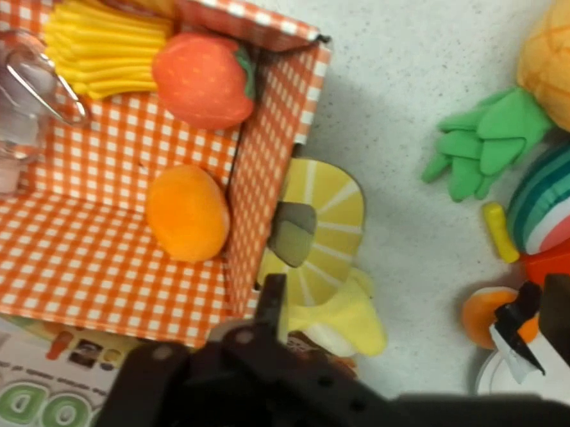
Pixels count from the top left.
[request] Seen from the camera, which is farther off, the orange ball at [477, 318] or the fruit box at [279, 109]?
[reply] the orange ball
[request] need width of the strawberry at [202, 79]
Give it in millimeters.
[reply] 47 mm
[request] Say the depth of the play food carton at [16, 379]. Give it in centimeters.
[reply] 22.7 cm
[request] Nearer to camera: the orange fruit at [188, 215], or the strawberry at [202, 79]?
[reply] the strawberry
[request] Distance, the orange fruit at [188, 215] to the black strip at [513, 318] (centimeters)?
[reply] 24.0 cm
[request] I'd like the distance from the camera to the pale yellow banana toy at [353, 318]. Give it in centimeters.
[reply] 31.3 cm
